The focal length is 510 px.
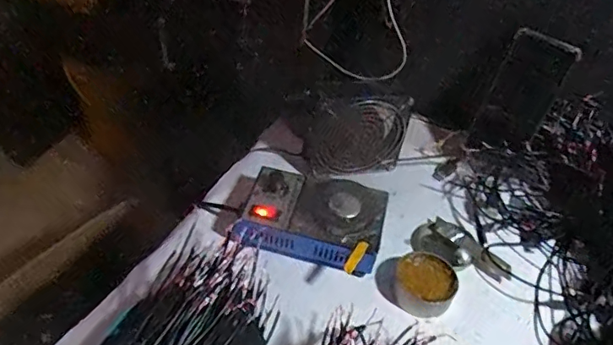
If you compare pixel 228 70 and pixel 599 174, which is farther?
pixel 228 70

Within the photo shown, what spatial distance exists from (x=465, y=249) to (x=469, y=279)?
3.4 cm

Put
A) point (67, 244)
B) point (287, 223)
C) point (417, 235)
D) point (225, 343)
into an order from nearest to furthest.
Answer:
point (225, 343) < point (287, 223) < point (417, 235) < point (67, 244)

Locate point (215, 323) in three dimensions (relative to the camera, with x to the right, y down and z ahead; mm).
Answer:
(-77, 127, 432)

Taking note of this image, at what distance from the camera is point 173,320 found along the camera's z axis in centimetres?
42.1

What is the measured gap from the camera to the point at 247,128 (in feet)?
3.02

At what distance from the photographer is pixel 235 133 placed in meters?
0.91

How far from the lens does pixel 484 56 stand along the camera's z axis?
65.3 cm

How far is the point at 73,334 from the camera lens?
18.44 inches

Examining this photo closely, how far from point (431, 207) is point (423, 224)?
0.04 meters

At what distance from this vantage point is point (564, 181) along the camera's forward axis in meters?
0.64

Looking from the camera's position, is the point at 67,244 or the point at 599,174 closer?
the point at 599,174

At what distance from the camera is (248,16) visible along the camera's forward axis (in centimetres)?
75.6

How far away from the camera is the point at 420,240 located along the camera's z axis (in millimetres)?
592

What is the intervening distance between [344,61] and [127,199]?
41.7 centimetres

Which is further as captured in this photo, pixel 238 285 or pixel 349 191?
pixel 349 191

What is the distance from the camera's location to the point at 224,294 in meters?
0.45

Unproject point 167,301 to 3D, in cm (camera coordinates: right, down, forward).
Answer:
(-11.7, 10.9, 43.1)

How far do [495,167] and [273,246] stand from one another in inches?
12.25

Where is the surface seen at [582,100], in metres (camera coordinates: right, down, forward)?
(0.349, -0.091, 0.646)

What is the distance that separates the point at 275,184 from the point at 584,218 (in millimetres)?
382

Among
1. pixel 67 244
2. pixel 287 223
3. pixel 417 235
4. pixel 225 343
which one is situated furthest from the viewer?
pixel 67 244

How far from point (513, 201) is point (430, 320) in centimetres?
20.5
